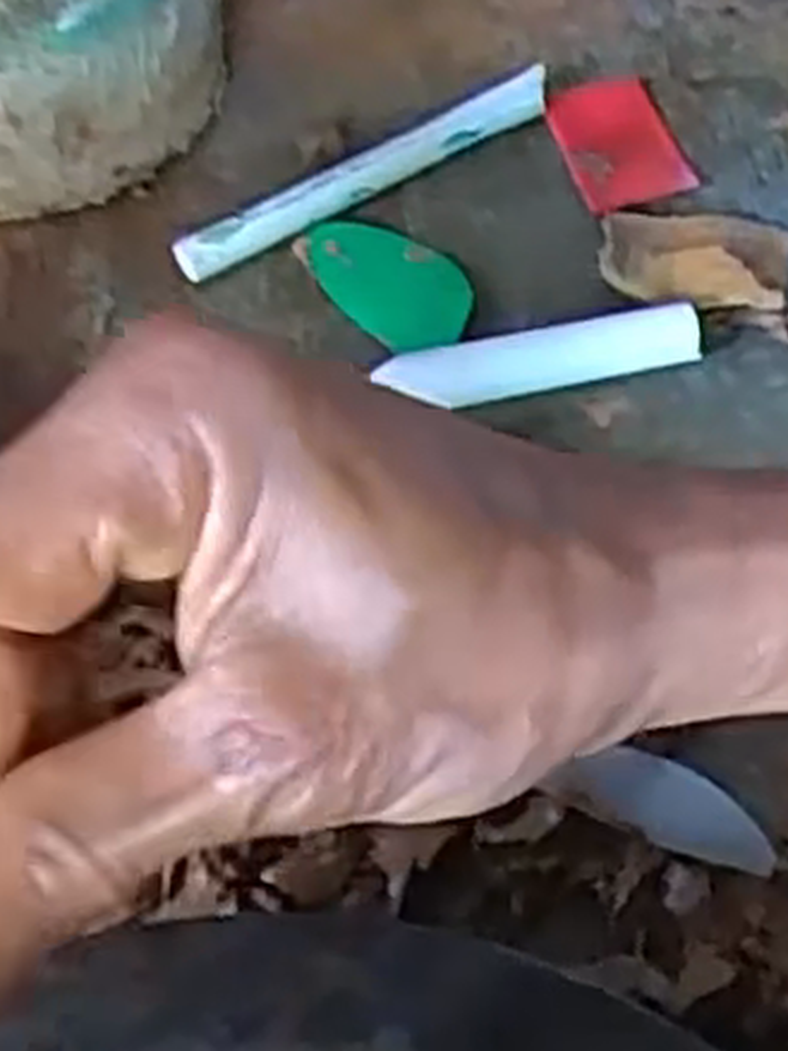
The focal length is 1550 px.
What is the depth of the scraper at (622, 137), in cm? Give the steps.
Edge pixels: (591, 81), (646, 203)
Physical size ≈ 5.6 cm
Size in pixels = sqrt((646 - 591)^2 + (203 - 81)^2) = 134 px
Depth = focal length * physical size / size in pixels = 1550 * 5.6 / 134 = 64.8 cm
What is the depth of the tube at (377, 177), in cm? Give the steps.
Edge pixels: (177, 266), (544, 86)
Physical size ≈ 16.5 cm
Size in pixels = sqrt((544 - 177)^2 + (266 - 86)^2) = 409 px
Depth = focal length * physical size / size in pixels = 1550 * 16.5 / 409 = 62.5 cm
